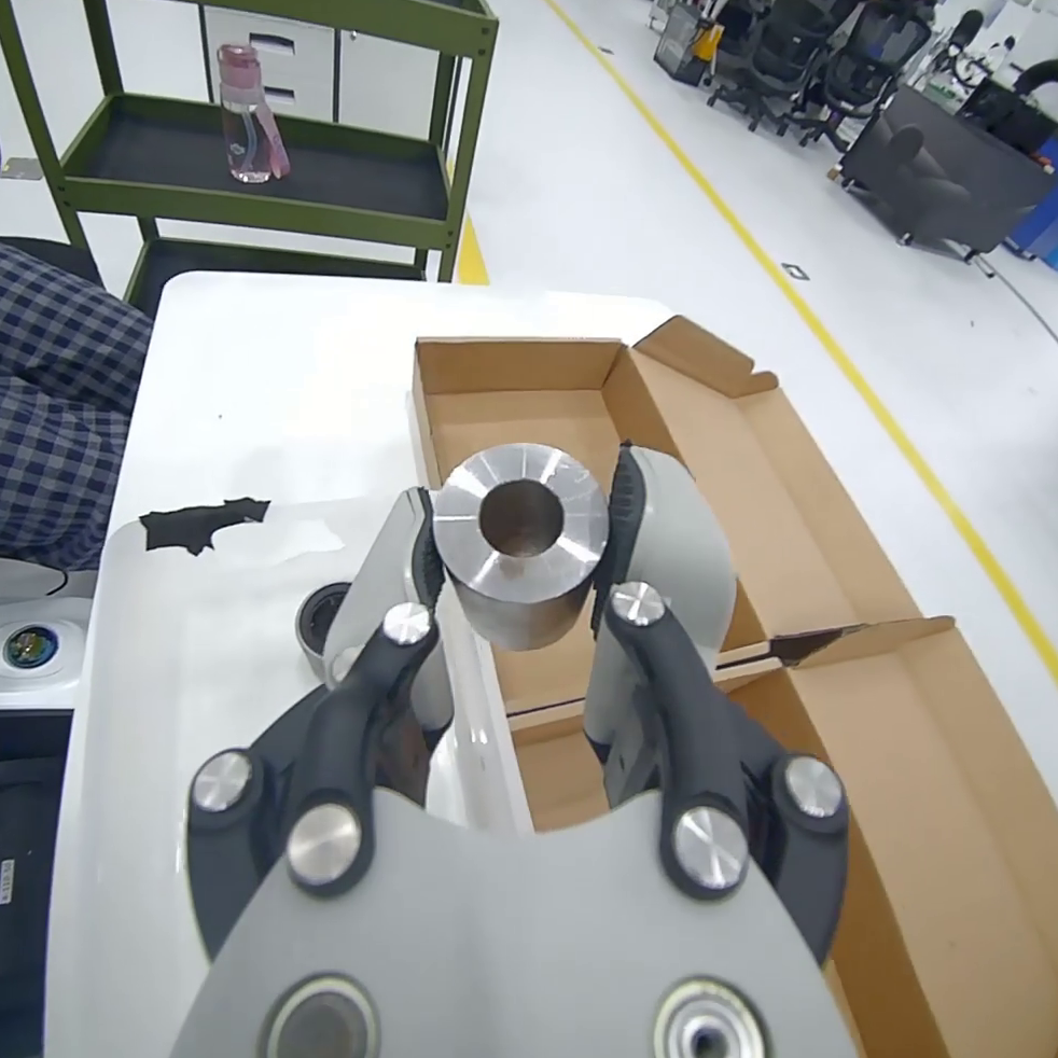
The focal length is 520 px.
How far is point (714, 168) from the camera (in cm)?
261.9
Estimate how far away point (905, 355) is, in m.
2.031
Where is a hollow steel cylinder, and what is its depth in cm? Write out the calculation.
Position in the image: (523, 590)
Endpoints: (451, 576), (607, 508)
Apparent span = sqrt((607 - 451)^2 + (576 - 508)^2) = 170 px
True span ≈ 3.7 cm
Distance from the camera = focal length * true span / apparent span = 520 * 3.7 / 170 = 11.3 cm
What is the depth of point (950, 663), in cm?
46.0
